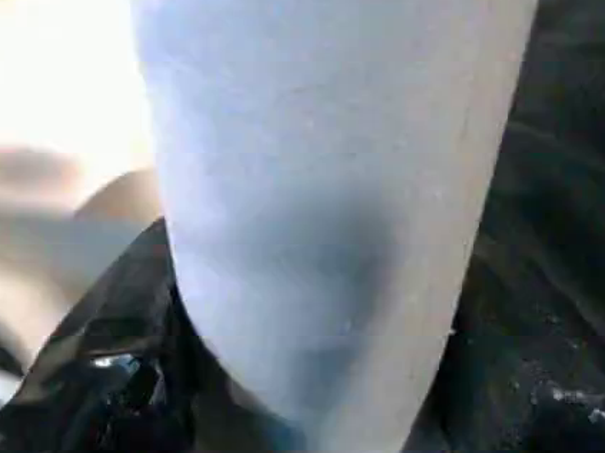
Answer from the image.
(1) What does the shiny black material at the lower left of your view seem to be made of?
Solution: It looks like glossy black plastic or rubber, though the blur makes it hard to be certain.
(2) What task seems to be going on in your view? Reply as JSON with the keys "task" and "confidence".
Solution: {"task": "unclear; possibly handling or approaching a pale object seen very close up", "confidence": "low"}
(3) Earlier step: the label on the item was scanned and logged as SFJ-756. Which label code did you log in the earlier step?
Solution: SFJ-756
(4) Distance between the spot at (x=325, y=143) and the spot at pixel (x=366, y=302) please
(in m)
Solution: Roughly 0.02 metres
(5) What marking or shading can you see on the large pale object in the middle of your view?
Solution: It has a soft, darker grey-blue shadow across its lower part.
